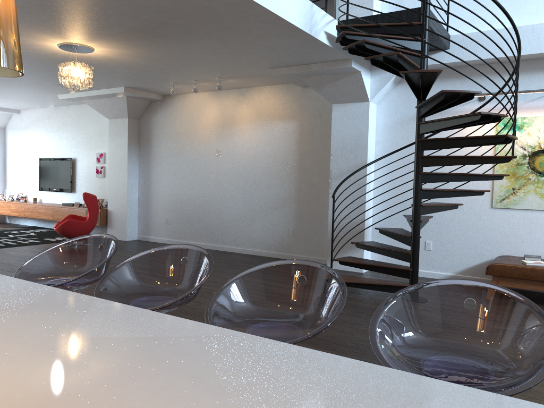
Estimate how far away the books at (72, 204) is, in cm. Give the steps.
Edge pixels: (61, 204), (82, 204)
True size ~ 48.4 cm
Apparent size = 82 - 61 = 21 px
Focal length ~ 470 px
Distance from the camera = focal length * true size / apparent size = 470 * 48.4 / 21 = 1083.2 cm
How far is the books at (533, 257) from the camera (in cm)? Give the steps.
Edge pixels: (524, 257), (541, 258)
True size ~ 21.4 cm
Apparent size = sqrt((541 - 524)**2 + (258 - 257)**2) = 17 px
Distance from the camera = focal length * true size / apparent size = 470 * 21.4 / 17 = 591.6 cm
